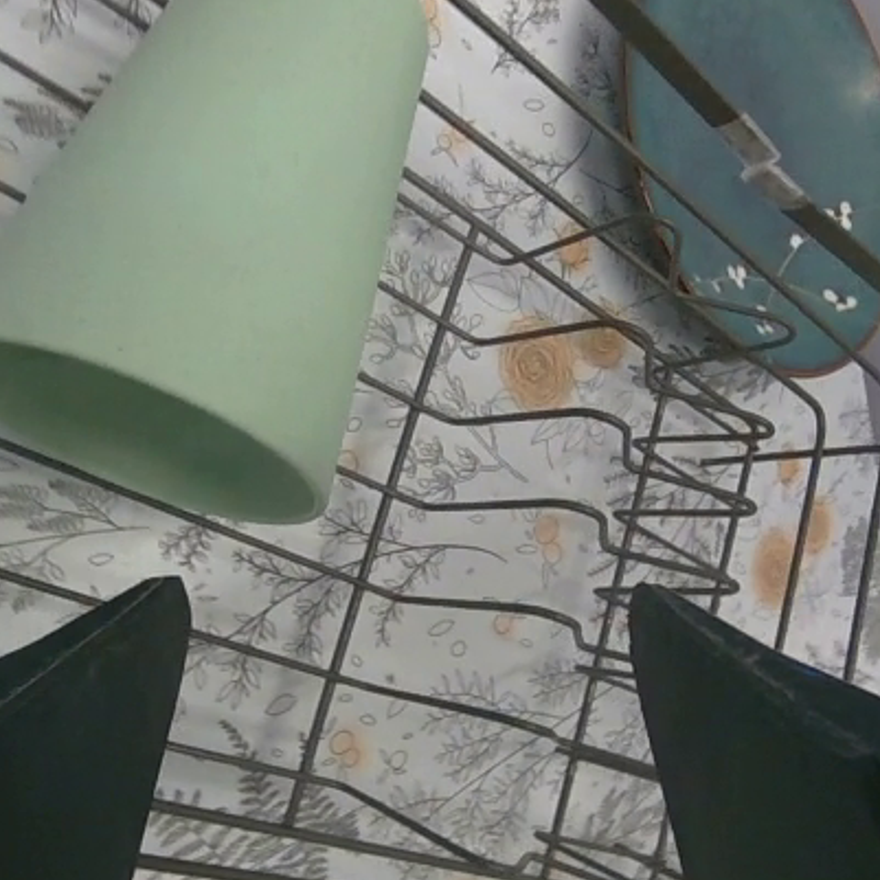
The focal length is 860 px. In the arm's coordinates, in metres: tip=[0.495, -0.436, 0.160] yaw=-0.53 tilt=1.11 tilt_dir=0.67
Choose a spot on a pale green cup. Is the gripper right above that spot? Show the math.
Pale green cup: pixel (200, 229)
Spot straight below the gripper: (147, 598)
Gap right in the image ≈ -0.031 m, after correcting for the viewing angle (in raw pixels, the point is right of the landing spot)
Gap up in the image ≈ 0.068 m
Image right, in the arm's axes = (cos(yaw), sin(yaw)) = (cos(-0.53), sin(-0.53)) = (0.863, -0.506)
Image up, in the arm's axes = (-sin(yaw), cos(yaw)) = (0.506, 0.863)
Move = gap right · image right + gap up · image up = -0.031 · (0.863, -0.506) + 0.068 · (0.506, 0.863) = (0.008, 0.074) m
Goal = tip + move = (0.495, -0.436) + (0.008, 0.074) = (0.503, -0.362) m
Distance to move = √(0.008² + 0.074²) = 0.074 m
Lined up (within 0.02 m)? 0.074 ≥ 0.02, so no
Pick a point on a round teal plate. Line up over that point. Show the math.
Round teal plate: pixel (802, 75)
Spot straight below the gripper: (147, 598)
Gap right in the image ≈ 0.306 m
Gap up in the image ≈ 0.261 m
Image right, in the arm's axes = (cos(yaw), sin(yaw)) = (cos(-0.53), sin(-0.53)) = (0.863, -0.506)
Image up, in the arm's axes = (-sin(yaw), cos(yaw)) = (0.506, 0.863)
Move = gap right · image right + gap up · image up = 0.306 · (0.863, -0.506) + 0.261 · (0.506, 0.863) = (0.396, 0.070) m
Goal = tip + move = (0.495, -0.436) + (0.396, 0.070) = (0.891, -0.366) m
Distance to move = √(0.396² + 0.070²) = 0.402 m
Lined up before the move (within 0.02 m)? 0.402 ≥ 0.02, so no
